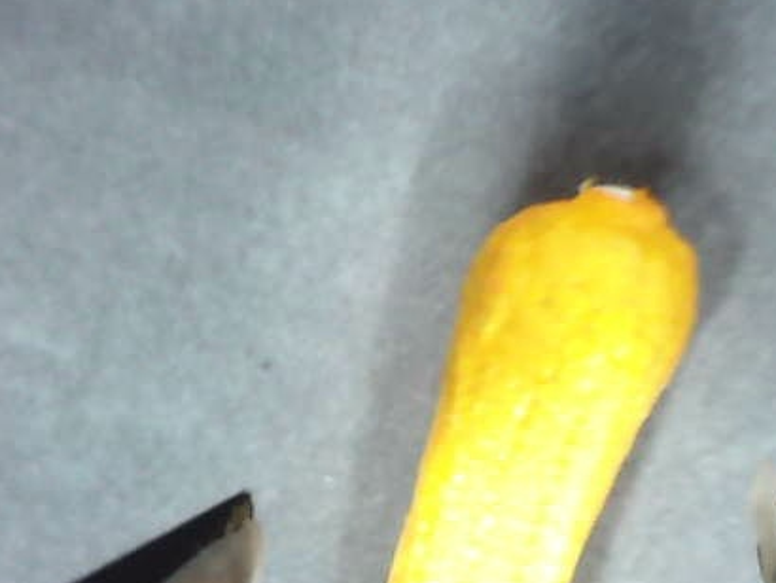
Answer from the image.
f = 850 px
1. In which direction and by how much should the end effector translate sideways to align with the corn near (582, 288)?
right: 1.2 cm
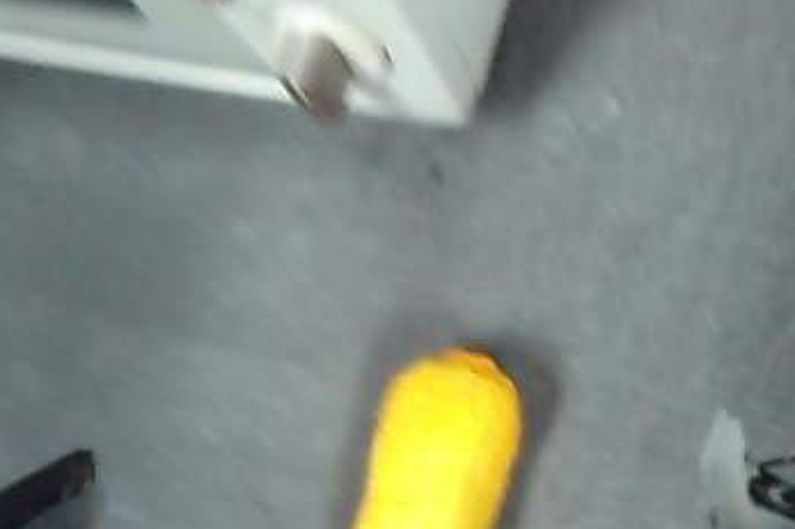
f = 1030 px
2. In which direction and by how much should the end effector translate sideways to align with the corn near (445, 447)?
right: 0.9 cm
